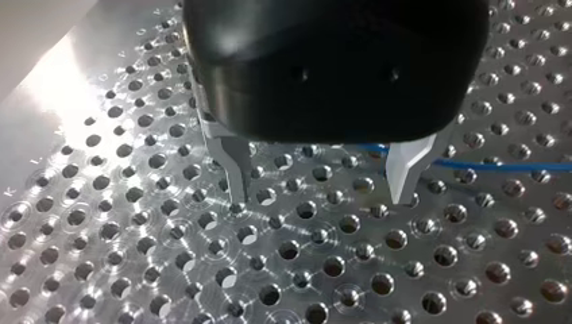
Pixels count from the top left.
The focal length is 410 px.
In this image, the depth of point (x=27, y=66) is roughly 25.3 centimetres.
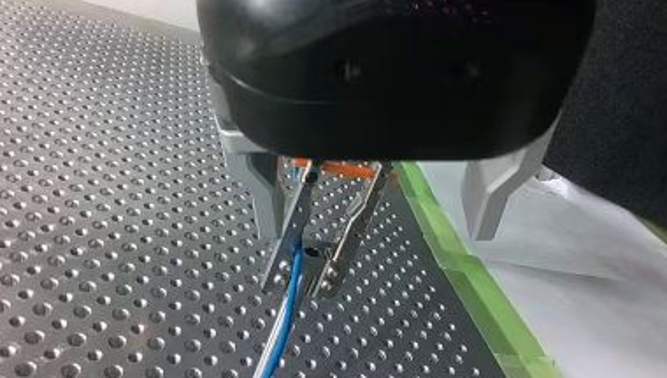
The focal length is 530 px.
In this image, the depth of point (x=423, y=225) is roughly 51.4 centimetres.
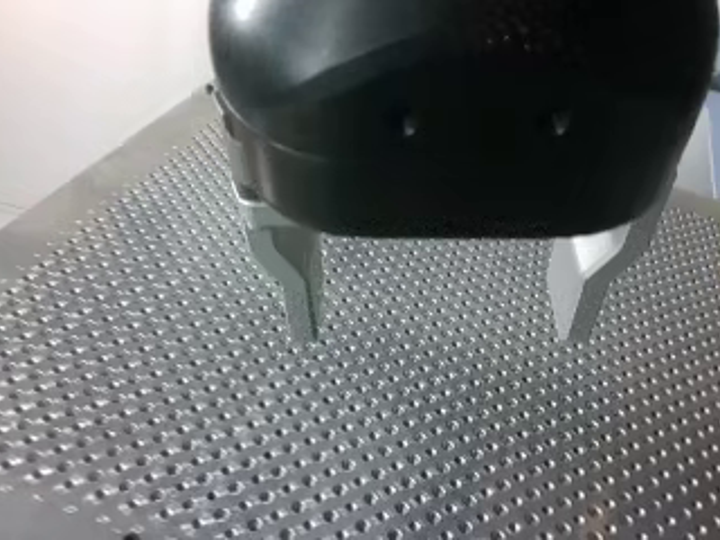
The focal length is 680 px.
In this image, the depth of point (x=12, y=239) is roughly 59.2 centimetres.
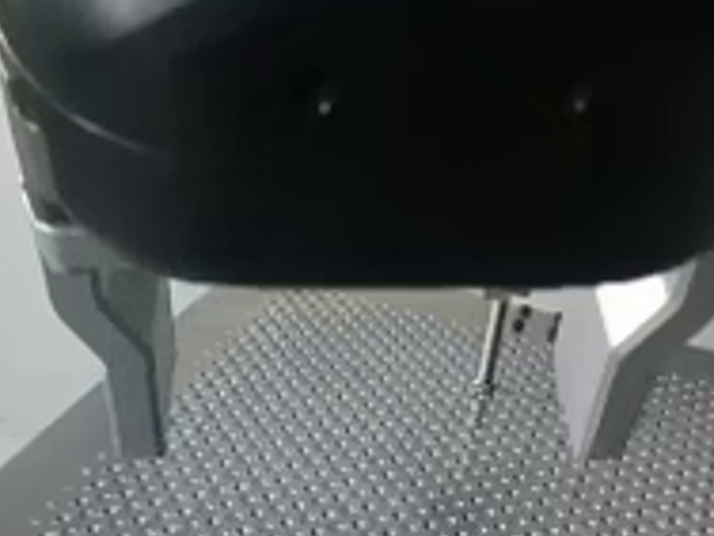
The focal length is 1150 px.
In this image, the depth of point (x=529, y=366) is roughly 91.0 centimetres.
